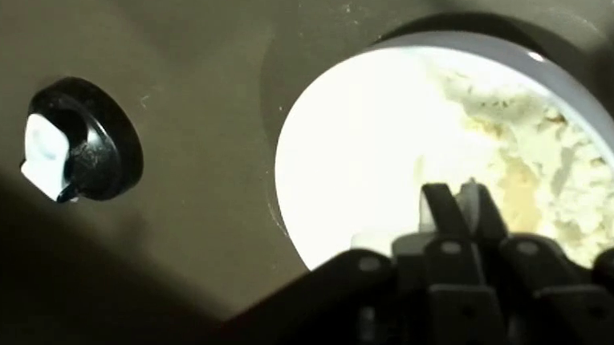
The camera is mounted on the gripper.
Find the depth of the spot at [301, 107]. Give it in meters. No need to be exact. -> roughly 0.26 m
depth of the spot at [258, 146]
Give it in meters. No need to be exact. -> roughly 0.39 m
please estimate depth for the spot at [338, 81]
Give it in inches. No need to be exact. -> roughly 10 in
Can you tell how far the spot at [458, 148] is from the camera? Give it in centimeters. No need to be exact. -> roughly 23 cm
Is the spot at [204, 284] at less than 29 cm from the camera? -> nope
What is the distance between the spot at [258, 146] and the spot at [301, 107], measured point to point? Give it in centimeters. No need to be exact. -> roughly 13 cm
